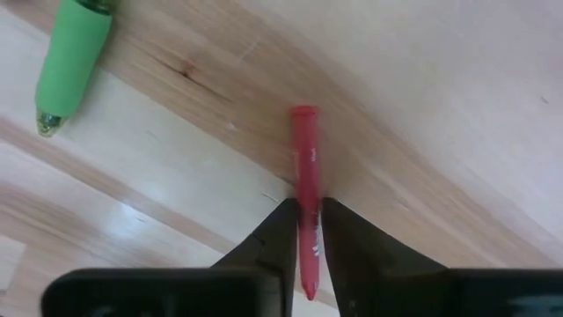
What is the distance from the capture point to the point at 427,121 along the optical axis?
0.315ft

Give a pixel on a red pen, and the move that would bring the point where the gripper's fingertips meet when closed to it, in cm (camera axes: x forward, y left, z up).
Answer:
(306, 232), offset (0.1, 0.1, -0.9)

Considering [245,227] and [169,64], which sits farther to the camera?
[245,227]

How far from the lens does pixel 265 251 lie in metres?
0.065

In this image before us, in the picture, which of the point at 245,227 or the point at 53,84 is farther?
the point at 245,227

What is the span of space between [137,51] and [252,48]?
3.5 centimetres

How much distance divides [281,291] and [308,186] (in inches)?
2.00

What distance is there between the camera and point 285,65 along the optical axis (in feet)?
0.287

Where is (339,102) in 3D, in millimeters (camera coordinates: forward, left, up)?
(93, -19, 19)

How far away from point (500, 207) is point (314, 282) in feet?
0.264

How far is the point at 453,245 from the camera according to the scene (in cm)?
12.1

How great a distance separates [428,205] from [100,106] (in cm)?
12.4

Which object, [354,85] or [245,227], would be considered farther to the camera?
[245,227]

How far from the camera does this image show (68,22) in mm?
75

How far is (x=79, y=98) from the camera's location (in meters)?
0.087

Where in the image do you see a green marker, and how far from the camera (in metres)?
[76, 40], 0.077 metres

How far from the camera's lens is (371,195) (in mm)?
109

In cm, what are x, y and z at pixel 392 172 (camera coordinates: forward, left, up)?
(10.5, -4.1, -0.4)

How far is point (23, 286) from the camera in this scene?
0.129m
